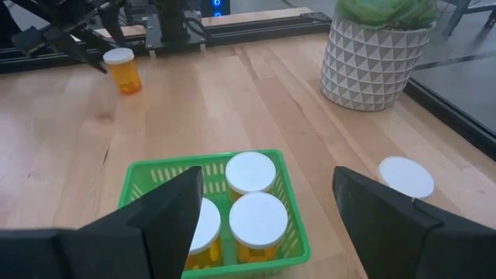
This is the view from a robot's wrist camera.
1. In the camera's frame, with x right, y down, z forward, what is the (x, y, z) position of the green leafy plant in centimeters?
(18.2, -15.0, 30.1)
2. Estimate the offset from the camera to the pill bottle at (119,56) in centimeters, expressed along x right, y down, z forward.
(-20.1, -13.1, 39.7)
